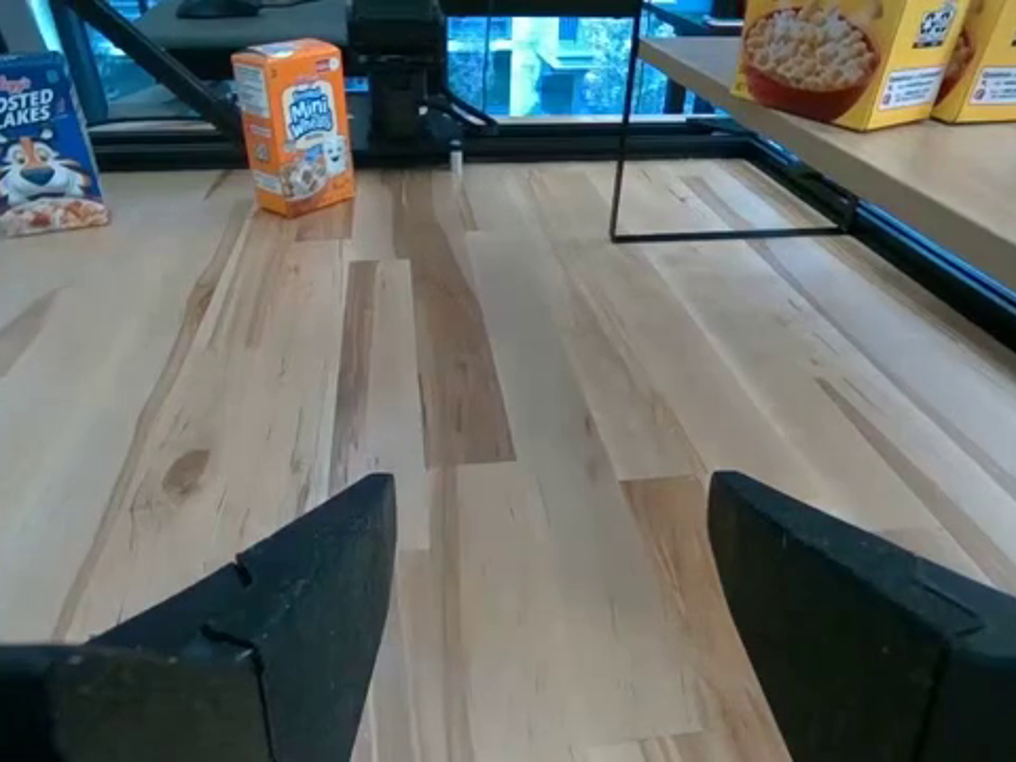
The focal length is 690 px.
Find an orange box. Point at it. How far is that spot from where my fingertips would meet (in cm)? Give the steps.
Where the fingertips would meet: pixel (561, 498), depth ≈ 10.9 cm
Orange box: pixel (286, 73), depth ≈ 51.5 cm
Forward = object depth - fingertip depth = 51.5 - 10.9 = 40.6 cm
Right of the fingertips ≈ -16.8 cm
Down from the fingertips ≈ -25.1 cm
Total distance = √(forward² + right² + down²) = √(40.6² + (-16.8)² + (-25.1)²) = 50.6 cm
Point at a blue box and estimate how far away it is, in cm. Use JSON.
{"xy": [9, 92], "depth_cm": 48.0}
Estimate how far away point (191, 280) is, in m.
0.48
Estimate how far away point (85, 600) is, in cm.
25.8
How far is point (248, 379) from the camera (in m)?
0.38
